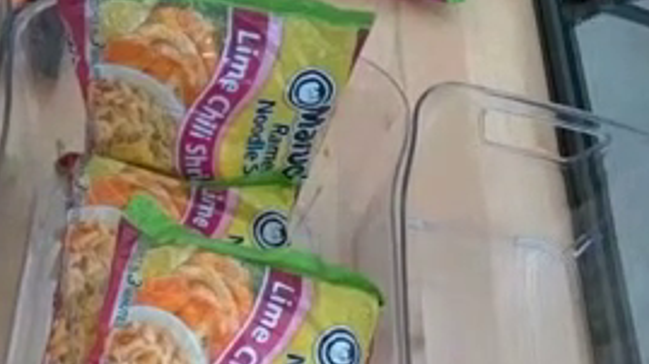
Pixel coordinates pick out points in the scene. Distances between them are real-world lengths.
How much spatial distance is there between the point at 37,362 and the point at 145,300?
0.084 m

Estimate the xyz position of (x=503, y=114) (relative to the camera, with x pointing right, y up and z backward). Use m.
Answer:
(0.124, 0.046, -0.542)

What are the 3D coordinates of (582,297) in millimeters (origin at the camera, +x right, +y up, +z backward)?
(163, -73, -476)

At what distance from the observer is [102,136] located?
361 millimetres

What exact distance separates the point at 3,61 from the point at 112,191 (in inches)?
4.76

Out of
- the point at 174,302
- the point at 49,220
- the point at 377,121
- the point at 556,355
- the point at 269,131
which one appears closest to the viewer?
the point at 174,302

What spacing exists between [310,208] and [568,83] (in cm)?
22.8

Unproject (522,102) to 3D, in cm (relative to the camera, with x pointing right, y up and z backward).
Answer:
(13.9, 5.5, -54.8)

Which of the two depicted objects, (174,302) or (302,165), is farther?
(302,165)

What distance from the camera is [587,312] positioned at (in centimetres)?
47.0

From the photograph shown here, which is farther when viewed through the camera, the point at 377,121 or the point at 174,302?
the point at 377,121

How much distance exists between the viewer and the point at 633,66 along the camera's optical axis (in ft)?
6.688

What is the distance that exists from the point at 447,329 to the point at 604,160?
0.175m

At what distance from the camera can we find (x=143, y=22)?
324 mm

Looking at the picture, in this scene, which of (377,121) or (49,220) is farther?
(377,121)

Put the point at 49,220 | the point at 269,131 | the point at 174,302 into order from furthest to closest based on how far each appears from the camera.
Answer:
the point at 49,220 → the point at 269,131 → the point at 174,302

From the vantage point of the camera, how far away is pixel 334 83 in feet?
1.145

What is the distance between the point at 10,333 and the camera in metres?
0.360

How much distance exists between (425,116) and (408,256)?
10.8cm

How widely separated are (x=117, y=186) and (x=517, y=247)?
0.813 feet

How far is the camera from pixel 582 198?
509 mm

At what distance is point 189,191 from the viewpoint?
0.372 metres

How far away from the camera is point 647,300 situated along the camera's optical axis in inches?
18.24
